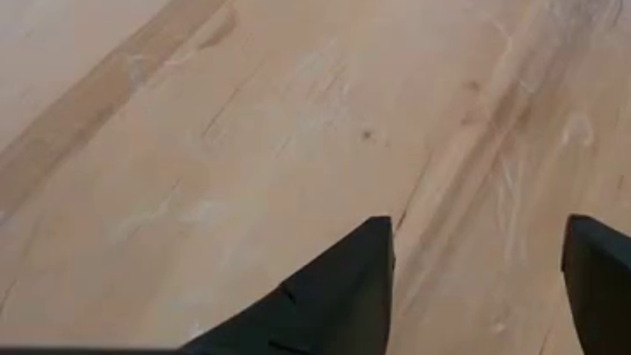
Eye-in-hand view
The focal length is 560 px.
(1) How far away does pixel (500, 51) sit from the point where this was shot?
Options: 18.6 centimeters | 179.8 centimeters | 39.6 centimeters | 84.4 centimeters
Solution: 18.6 centimeters
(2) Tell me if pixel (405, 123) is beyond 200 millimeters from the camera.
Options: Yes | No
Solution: No
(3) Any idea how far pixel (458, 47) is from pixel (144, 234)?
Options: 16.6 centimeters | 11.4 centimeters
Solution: 11.4 centimeters
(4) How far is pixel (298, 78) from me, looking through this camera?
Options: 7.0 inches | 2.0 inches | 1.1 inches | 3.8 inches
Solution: 7.0 inches
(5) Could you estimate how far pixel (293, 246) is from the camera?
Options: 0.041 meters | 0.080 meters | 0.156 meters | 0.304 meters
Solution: 0.156 meters
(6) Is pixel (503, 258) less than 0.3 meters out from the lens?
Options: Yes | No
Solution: Yes
